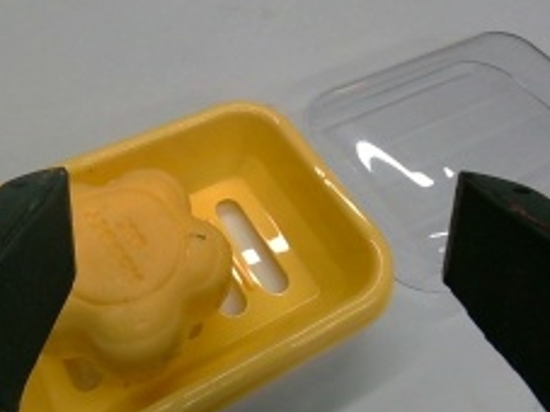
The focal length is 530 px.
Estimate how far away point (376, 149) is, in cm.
23.5
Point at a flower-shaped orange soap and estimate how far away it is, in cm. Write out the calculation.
Position in the image: (153, 253)
Edges: (124, 382), (161, 172)
Apparent span = √((161 - 124)² + (382 - 172)²) = 213 px
Real span ≈ 6.2 cm
Depth = focal length × real span / apparent span = 530 × 6.2 / 213 = 15.4 cm
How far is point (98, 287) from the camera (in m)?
0.141
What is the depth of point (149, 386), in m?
0.159
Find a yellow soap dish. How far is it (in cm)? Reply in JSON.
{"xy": [308, 275], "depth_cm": 18.6}
